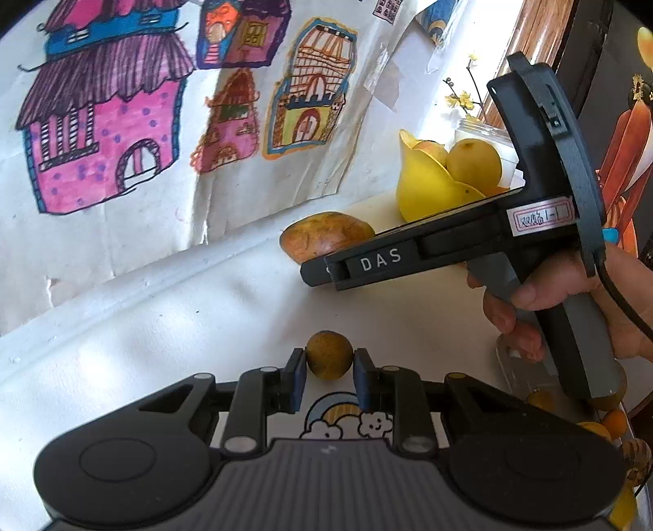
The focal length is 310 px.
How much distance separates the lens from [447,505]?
1.58 inches

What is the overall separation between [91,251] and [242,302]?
10.3cm

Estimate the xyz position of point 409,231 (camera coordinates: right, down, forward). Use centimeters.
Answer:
(3.4, -2.1, 12.1)

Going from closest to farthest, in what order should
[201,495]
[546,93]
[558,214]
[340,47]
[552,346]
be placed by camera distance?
1. [201,495]
2. [546,93]
3. [558,214]
4. [552,346]
5. [340,47]

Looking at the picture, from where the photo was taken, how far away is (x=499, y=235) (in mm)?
112

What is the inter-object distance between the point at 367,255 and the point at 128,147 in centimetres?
11.9

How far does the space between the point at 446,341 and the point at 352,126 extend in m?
0.201

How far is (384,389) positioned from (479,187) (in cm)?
22.5

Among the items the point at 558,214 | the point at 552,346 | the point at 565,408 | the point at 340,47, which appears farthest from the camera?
the point at 565,408

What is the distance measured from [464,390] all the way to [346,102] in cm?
22.1

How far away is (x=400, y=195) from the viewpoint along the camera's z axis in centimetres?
34.1

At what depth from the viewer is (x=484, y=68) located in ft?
1.049

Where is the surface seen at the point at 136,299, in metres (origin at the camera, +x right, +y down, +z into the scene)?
(-0.115, 0.010, 0.155)

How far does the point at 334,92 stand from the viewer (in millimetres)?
193

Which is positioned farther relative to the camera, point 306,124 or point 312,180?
point 312,180

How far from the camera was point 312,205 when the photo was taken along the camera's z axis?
0.930ft

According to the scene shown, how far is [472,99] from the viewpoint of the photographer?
0.314 meters

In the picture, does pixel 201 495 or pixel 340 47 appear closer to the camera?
pixel 201 495

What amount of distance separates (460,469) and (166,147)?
157mm

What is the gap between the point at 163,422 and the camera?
6.3 cm

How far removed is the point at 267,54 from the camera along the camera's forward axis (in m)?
0.126

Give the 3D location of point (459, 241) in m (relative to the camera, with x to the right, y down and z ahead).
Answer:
(0.053, -0.017, 0.115)

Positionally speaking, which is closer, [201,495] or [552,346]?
[201,495]
